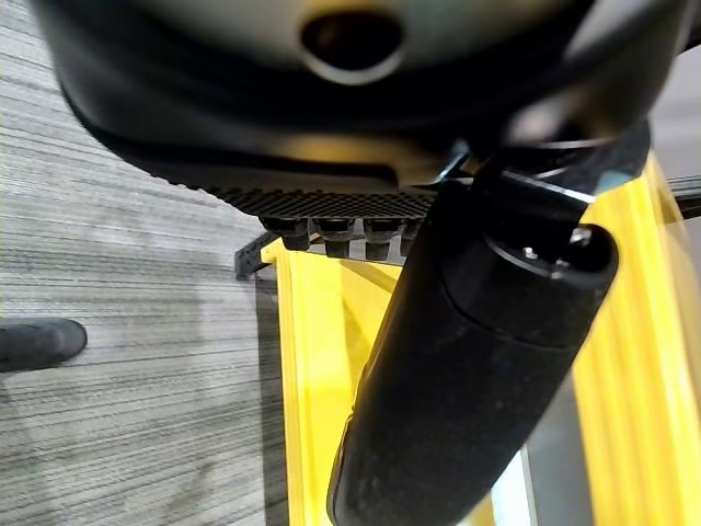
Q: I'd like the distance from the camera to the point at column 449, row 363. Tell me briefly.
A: Roughly 0.069 m from the viewpoint.
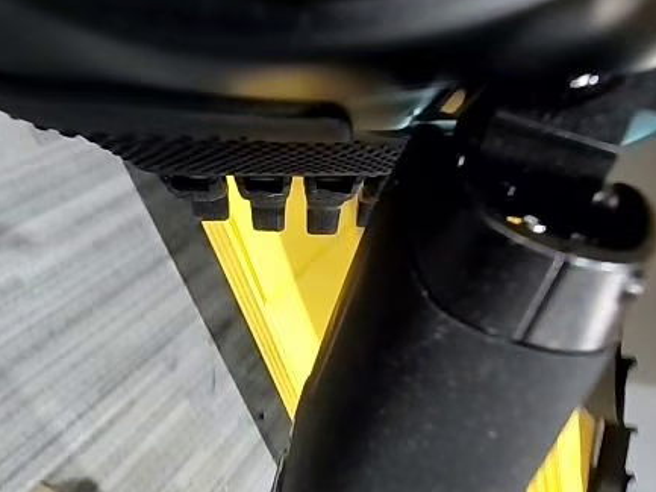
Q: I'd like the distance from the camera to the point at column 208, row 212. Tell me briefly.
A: Roughly 0.164 m from the viewpoint.
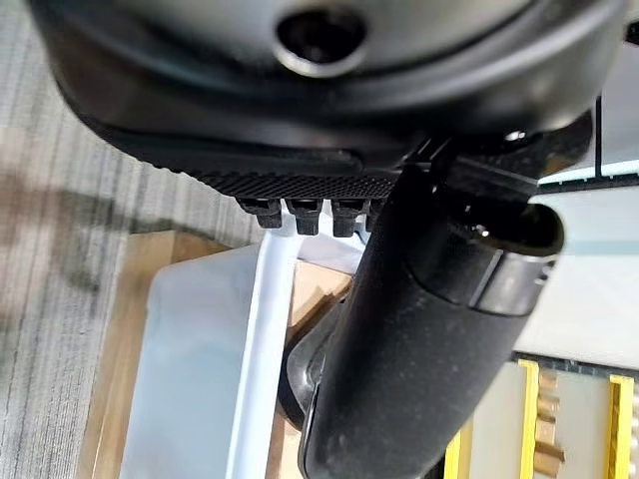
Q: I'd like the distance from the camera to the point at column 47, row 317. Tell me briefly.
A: Roughly 0.471 m from the viewpoint.
